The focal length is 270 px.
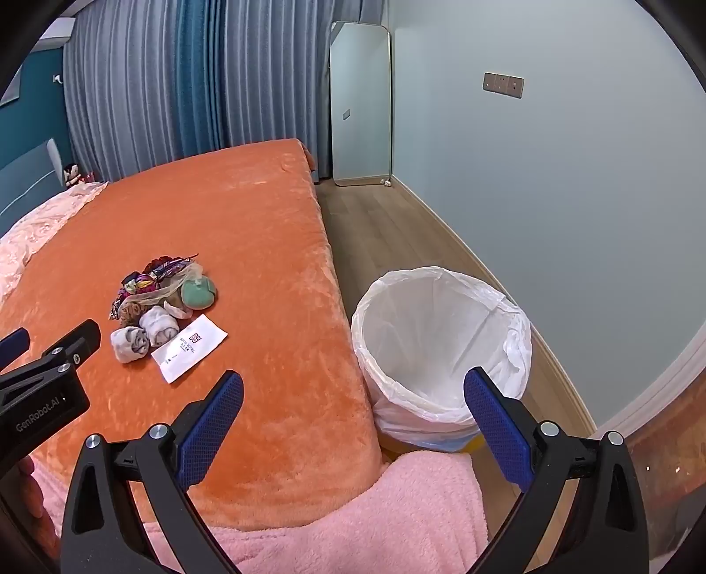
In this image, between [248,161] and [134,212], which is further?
[248,161]

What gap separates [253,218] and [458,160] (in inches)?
44.99

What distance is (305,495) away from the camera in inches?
8.56

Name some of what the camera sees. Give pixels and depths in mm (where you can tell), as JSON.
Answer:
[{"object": "white hotel packet", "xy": [188, 347], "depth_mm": 327}, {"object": "pink fleece", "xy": [374, 521], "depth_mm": 177}, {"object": "mirror", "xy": [361, 102]}, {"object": "white bag", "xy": [436, 349], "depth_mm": 518}]

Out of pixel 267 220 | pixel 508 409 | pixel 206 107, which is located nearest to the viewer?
pixel 508 409

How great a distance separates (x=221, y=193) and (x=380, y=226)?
101.8 centimetres

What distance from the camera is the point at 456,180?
1.314 m

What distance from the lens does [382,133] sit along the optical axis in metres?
1.962

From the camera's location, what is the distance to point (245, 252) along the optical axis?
51.6cm

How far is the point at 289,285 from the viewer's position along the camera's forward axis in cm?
44.6

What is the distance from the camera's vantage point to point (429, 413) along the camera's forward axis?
251mm

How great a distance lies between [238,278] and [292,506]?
1.227 ft

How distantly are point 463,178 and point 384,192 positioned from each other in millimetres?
863

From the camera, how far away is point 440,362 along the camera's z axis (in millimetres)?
521

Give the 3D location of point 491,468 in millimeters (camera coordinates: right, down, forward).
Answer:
(406, 509, 621)

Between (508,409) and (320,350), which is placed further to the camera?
(320,350)

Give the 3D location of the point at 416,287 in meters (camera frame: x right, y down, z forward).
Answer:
(0.100, -0.016, 0.436)

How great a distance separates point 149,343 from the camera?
0.334 meters
